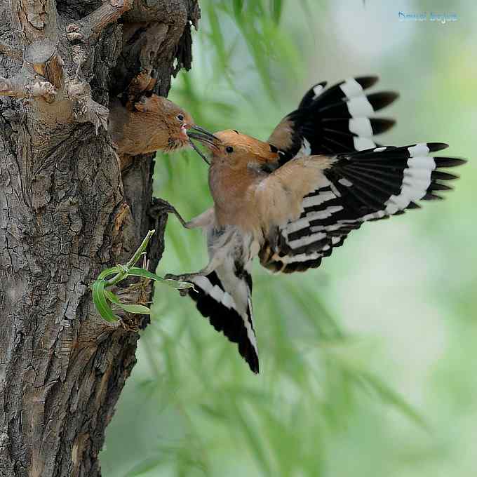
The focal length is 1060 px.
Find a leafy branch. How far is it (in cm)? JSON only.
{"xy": [123, 274], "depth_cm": 69.6}
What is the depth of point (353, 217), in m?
0.87
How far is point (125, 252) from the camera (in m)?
0.81
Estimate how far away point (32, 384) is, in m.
0.78
